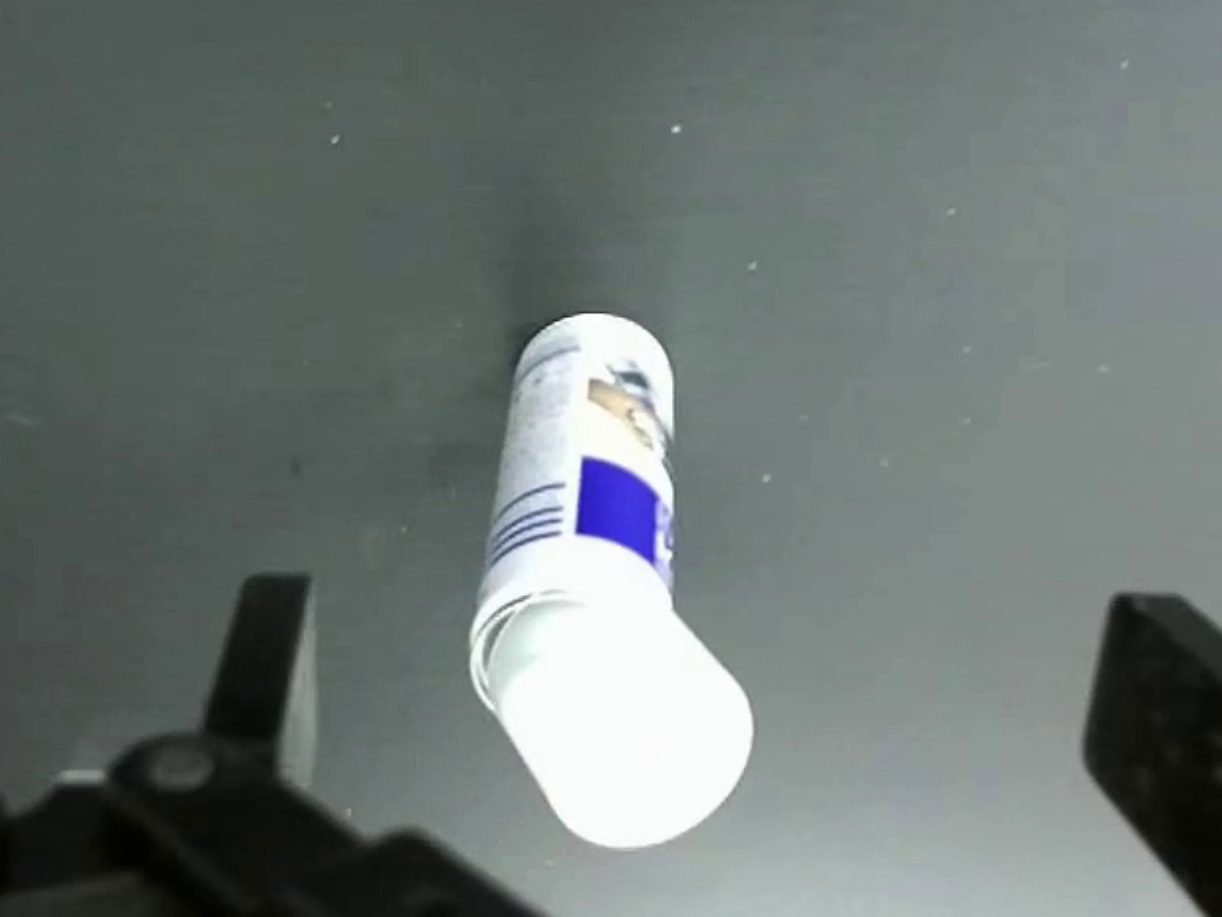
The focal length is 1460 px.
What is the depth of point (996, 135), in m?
0.496
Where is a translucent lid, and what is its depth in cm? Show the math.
Pixel: (619, 701)
Opposite edges: (558, 600), (693, 826)
Size in pixels = √((693 − 558)² + (826 − 600)²) = 263 px
Actual size ≈ 7.2 cm
Depth = focal length × actual size ÷ size in pixels = 1460 × 7.2 ÷ 263 = 40.0 cm
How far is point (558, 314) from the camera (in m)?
0.557
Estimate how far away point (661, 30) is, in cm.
49.0
